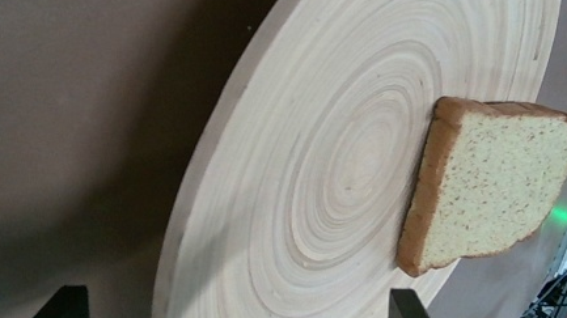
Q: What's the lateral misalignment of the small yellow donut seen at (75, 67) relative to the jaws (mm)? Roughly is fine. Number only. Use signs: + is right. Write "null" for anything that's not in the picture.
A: null
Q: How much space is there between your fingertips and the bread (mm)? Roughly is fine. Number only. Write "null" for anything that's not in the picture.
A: 222
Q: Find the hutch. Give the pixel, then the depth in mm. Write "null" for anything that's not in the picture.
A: null
